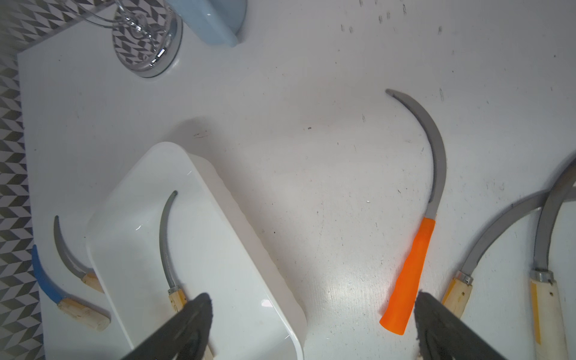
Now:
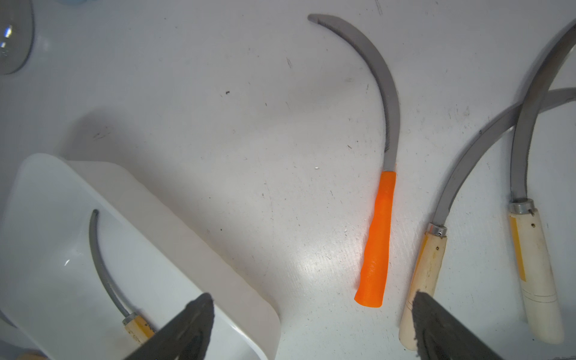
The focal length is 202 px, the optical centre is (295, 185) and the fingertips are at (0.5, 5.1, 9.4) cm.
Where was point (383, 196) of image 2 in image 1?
[421, 238]
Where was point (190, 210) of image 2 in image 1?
[254, 210]
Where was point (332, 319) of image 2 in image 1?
[353, 338]
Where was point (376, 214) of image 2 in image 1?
[412, 251]
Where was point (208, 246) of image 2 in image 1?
[261, 244]
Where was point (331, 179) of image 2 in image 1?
[378, 213]
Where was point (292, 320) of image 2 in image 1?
[316, 329]
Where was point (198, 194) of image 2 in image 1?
[263, 199]
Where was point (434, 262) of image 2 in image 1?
[458, 306]
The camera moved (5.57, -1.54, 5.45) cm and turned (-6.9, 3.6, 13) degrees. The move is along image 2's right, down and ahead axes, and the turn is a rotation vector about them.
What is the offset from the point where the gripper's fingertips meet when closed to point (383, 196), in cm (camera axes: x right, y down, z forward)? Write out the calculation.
Same point in image 1: (421, 238)
Lens distortion: small
Corrected for the turn = (421, 238) rotated by (6.9, -3.6, -13) degrees = (408, 185)
Parallax in x = 408 - 383 = 25 px
Pixels from centre = 408 - 295 = 113 px
Depth = (focal length × move right - pixels from centre × move ahead) / parallax = (202 × 5.57 - 113 × 5.45) / 25 = (1125.14 - 615.85) / 25 = 509.29 / 25 = 20.4 cm
Right of the camera = (x - centre x) × depth / focal length = (383 - 295) × 20.4 / 202 = 8.9 cm
Down from the camera = (y - centre y) × depth / focal length = (196 - 185) × 20.4 / 202 = 1.1 cm
From the fingertips = (right, down, depth) - fingertips = (8.9, 1.1, 20.4) - (0.5, 5.1, 9.4) = (8.4, -4.0, 11.0) cm
Would closing now pinch that exact spot? no
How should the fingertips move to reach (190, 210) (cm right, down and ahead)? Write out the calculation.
Same point in image 1: (254, 210)
Lens distortion: small
Corrected for the turn = (254, 210) rotated by (6.9, -3.6, -13) degrees = (245, 196)
Parallax in x = 245 - 190 = 55 px
Pixels from centre = 245 - 295 = -50 px
Depth = (focal length × move right - pixels from centre × move ahead) / parallax = (202 × 5.57 - (-50) × 5.45) / 55 = (1125.14 - (-272.5)) / 55 = 1397.64 / 55 = 25.4 cm
Right of the camera ≈ -13.2 cm
Down from the camera ≈ 2.9 cm
From the fingertips = (right, down, depth) - fingertips = (-13.2, 2.9, 25.4) - (0.5, 5.1, 9.4) = (-13.7, -2.2, 16.0) cm
Would closing now pinch that exact spot? no
